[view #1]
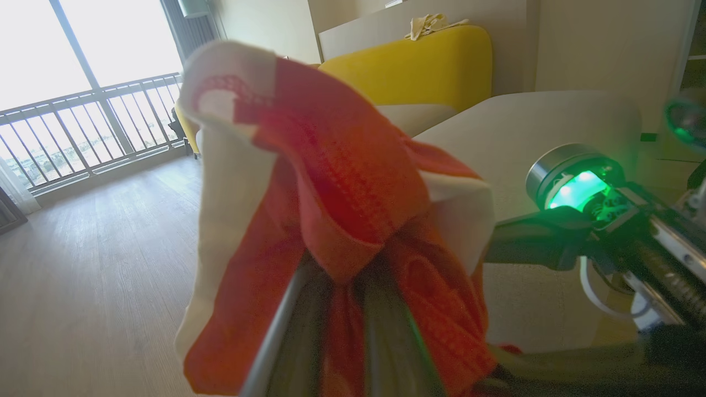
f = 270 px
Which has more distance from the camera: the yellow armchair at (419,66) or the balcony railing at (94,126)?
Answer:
The balcony railing
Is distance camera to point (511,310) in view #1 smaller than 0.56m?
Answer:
Yes
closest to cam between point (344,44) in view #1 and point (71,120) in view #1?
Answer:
Point (344,44) in view #1
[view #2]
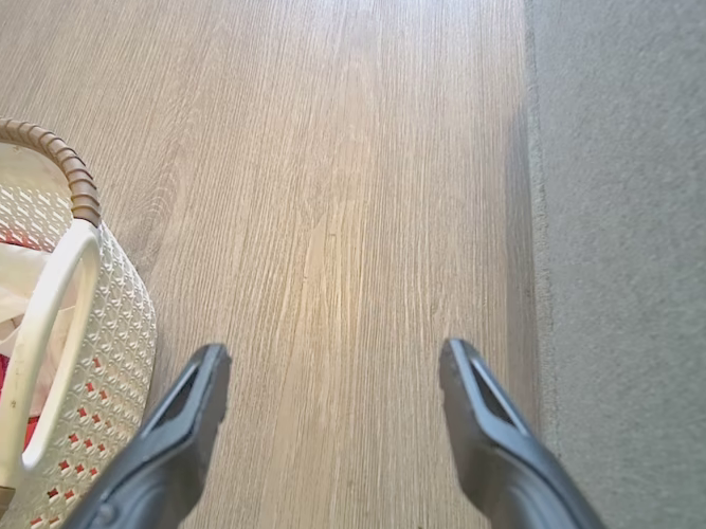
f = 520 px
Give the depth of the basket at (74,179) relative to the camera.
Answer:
0.25m
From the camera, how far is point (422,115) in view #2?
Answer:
0.45m
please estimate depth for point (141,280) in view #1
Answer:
1.06m
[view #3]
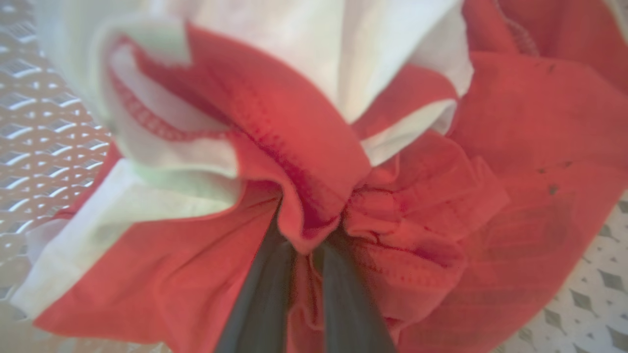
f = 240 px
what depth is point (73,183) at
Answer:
0.11m
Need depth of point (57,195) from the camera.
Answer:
0.11m
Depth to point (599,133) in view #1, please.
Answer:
0.58m
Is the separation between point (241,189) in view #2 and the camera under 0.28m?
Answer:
No
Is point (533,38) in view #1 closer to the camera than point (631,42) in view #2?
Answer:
No
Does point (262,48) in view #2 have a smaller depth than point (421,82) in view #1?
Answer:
Yes
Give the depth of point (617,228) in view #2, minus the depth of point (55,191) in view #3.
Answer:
0.06m
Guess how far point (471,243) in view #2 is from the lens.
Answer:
0.39m
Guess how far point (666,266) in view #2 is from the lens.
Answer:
0.13m
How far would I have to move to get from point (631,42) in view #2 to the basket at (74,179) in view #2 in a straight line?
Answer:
0.24m
